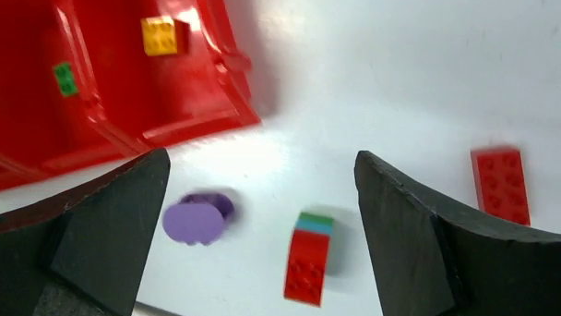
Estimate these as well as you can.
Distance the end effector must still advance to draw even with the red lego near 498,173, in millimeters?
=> 67 millimetres forward.
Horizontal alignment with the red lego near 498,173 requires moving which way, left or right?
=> From what I can see, right.
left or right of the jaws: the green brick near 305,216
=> right
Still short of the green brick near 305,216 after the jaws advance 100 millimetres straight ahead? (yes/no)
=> No
